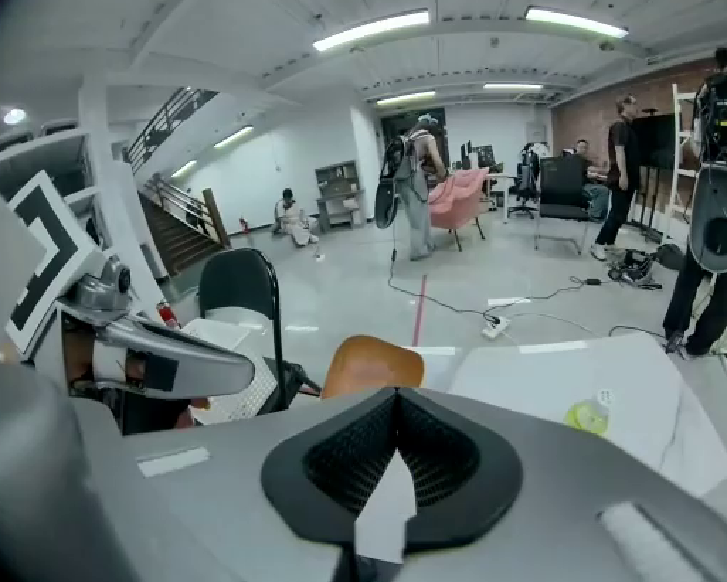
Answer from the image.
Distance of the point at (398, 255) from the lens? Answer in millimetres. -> 2373 mm
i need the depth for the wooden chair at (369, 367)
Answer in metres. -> 0.53 m
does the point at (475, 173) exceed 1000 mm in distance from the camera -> yes
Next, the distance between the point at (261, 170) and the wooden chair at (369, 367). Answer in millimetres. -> 5364 mm
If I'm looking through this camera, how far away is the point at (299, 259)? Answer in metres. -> 3.07 m
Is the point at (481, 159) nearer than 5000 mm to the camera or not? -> yes
